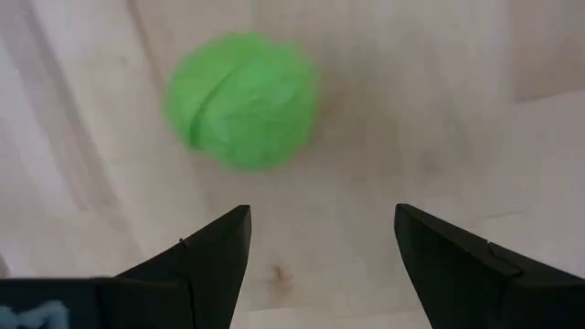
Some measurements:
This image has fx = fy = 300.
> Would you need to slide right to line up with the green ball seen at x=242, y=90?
No
